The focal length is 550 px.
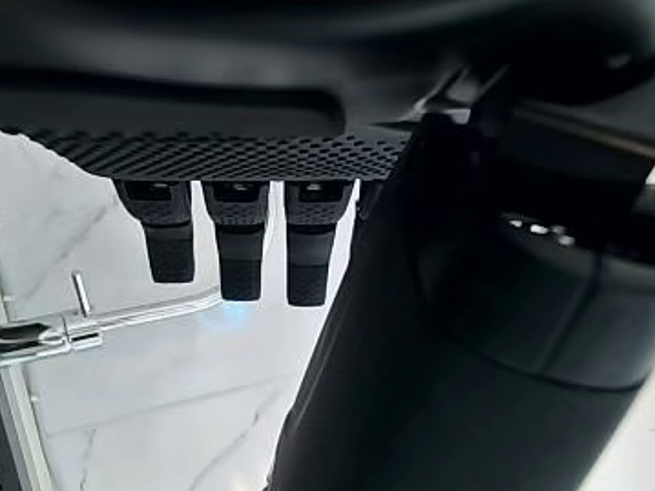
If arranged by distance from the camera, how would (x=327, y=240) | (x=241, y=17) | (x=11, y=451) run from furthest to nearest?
(x=11, y=451), (x=327, y=240), (x=241, y=17)

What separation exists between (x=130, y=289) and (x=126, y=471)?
0.229 m

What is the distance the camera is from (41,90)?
0.063 m

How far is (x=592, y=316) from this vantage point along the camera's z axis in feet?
0.196

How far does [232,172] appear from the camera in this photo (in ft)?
0.343

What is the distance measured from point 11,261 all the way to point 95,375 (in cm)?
16.3

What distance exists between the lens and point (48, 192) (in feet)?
2.024

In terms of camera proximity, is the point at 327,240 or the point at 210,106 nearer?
the point at 210,106

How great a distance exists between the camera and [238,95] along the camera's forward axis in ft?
0.202

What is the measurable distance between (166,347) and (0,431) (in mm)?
230

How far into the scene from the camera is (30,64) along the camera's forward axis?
0.060m

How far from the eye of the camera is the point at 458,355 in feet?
0.210

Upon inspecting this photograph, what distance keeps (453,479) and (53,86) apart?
0.068 metres

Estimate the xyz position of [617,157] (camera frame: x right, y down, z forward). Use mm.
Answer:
(28, -8, 58)

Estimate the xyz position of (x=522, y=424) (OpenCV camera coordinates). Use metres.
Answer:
(0.023, 0.021, 0.066)

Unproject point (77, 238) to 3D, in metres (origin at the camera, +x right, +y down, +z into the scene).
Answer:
(-0.295, -0.008, 0.628)

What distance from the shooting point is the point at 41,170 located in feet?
2.014

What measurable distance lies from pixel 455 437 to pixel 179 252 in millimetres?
127

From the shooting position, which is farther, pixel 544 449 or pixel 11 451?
pixel 11 451

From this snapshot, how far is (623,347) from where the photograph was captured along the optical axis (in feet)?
0.203

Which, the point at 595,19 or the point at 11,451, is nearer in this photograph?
the point at 595,19

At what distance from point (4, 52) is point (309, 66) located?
1.29 inches

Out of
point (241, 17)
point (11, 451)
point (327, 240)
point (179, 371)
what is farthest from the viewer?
point (179, 371)
